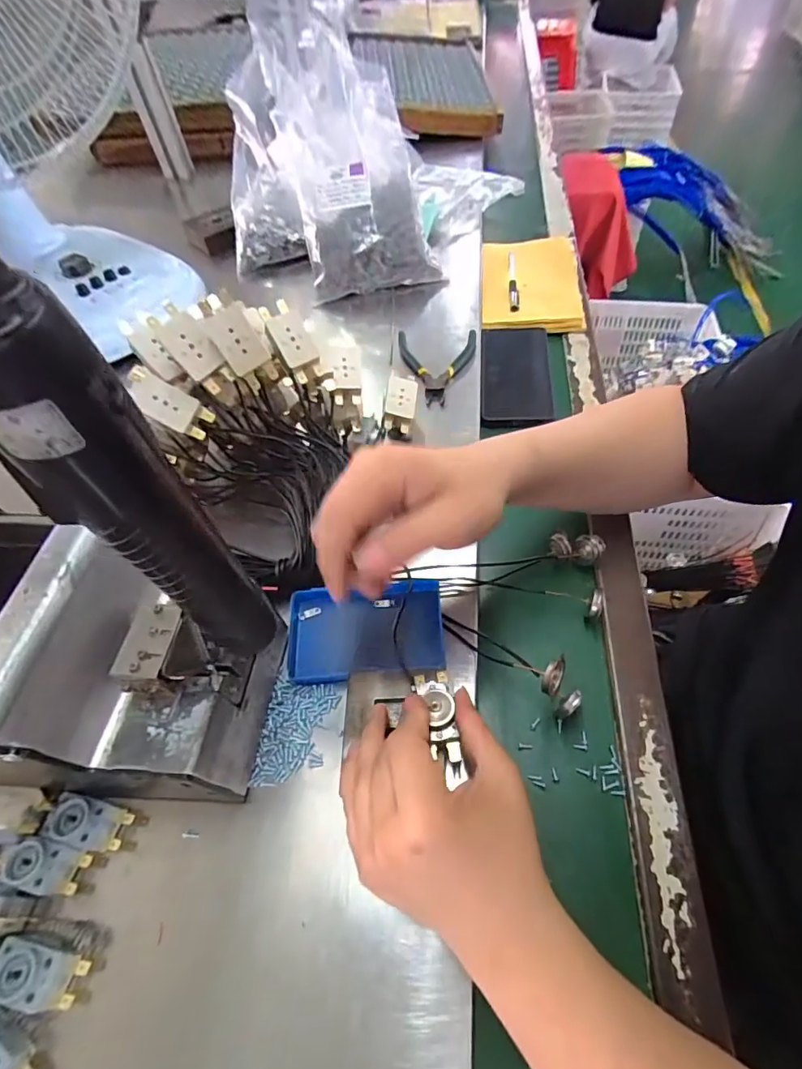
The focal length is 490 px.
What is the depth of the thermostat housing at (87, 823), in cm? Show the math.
Edges: (45, 817), (121, 841)
True size parallel to the image plane ≈ 4.9 cm
Size in pixels = √((121 - 45)² + (841 - 817)²) = 80 px
Depth = focal length × true size / size in pixels = 490 × 4.9 / 80 = 30.0 cm
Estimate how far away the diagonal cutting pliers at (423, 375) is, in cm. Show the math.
Edges: (397, 348), (477, 348)
True size parallel to the image plane ≈ 8.6 cm
Size in pixels = 477 - 397 = 80 px
Depth = focal length × true size / size in pixels = 490 × 8.6 / 80 = 52.7 cm
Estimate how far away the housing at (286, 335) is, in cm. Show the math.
Edges: (276, 304), (316, 379)
True size parallel to the image plane ≈ 6.4 cm
Size in pixels = √((316 - 276)² + (379 - 304)²) = 85 px
Depth = focal length × true size / size in pixels = 490 × 6.4 / 85 = 36.9 cm
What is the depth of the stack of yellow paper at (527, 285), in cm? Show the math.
Edges: (481, 285), (581, 285)
True size parallel to the image plane ≈ 13.3 cm
Size in pixels = 581 - 481 = 100 px
Depth = focal length × true size / size in pixels = 490 × 13.3 / 100 = 65.2 cm
